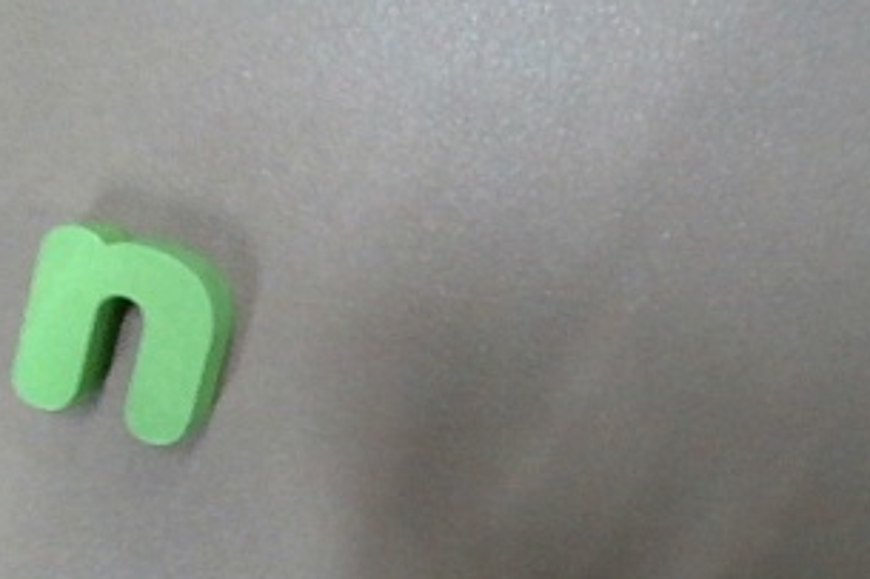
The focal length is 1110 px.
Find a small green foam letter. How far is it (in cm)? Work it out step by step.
Position in the image: (95, 269)
Edges: (29, 302), (222, 363)
Apparent size = √((222 − 29)² + (363 − 302)²) = 202 px
Physical size ≈ 2.4 cm
Distance = focal length × physical size / apparent size = 1110 × 2.4 / 202 = 13.2 cm
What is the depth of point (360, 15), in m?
0.134
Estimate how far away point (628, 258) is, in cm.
14.0
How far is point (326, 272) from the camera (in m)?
0.140
